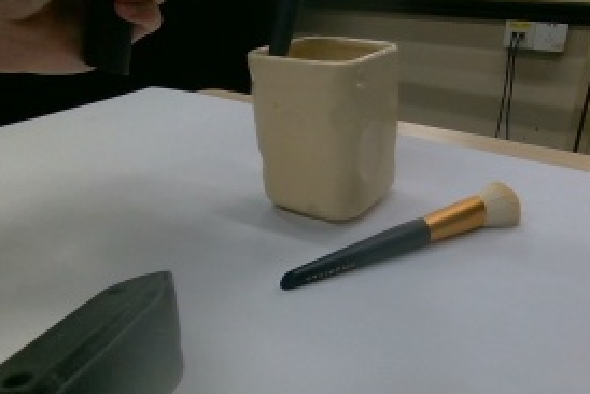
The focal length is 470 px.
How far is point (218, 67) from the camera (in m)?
1.379
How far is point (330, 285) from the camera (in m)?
0.272
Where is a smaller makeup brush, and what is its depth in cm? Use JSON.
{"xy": [405, 242], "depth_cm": 29.3}
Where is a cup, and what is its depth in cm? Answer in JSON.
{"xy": [326, 125], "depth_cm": 28.7}
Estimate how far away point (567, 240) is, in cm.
30.8
